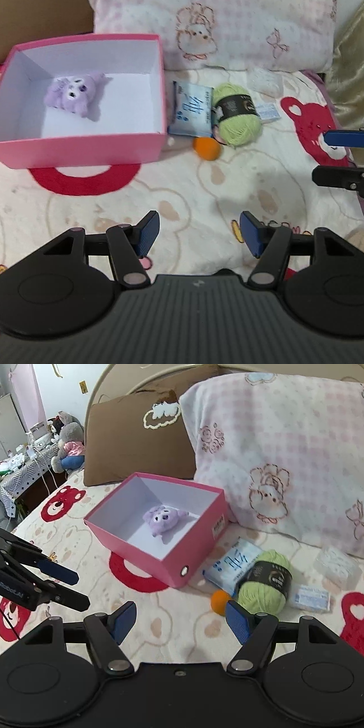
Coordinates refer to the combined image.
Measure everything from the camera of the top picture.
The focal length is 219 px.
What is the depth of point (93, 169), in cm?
33.5
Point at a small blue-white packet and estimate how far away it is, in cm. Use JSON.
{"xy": [268, 111], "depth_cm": 45.5}
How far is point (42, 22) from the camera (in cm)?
30.6
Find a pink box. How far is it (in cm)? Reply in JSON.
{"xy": [78, 147], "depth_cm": 26.6}
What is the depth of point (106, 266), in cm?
27.4
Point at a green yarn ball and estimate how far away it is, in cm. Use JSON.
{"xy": [237, 118], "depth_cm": 37.3}
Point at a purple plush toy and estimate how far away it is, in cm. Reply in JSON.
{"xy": [73, 93], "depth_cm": 33.1}
